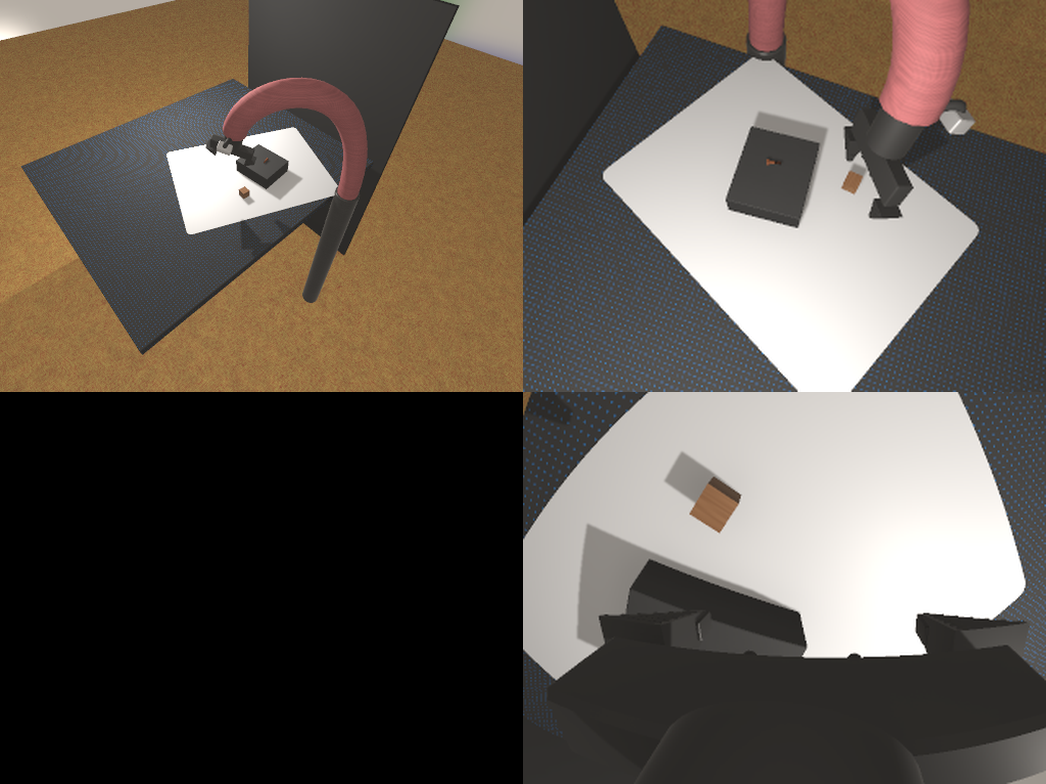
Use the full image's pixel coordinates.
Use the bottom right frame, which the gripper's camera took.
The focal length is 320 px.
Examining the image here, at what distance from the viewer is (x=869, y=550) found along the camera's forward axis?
286mm

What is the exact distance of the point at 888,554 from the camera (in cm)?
29.0

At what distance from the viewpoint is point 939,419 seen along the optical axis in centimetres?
22.4

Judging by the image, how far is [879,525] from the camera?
274 millimetres

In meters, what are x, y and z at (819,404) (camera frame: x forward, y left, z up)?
(0.216, -0.025, 0.143)

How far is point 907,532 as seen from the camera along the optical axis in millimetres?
280

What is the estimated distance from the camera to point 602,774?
525mm

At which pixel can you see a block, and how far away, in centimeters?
[716, 505], 22.7 centimeters

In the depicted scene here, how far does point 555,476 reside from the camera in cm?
22.9

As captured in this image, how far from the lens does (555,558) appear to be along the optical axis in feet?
0.88

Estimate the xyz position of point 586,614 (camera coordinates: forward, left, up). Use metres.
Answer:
(0.304, 0.218, -0.039)
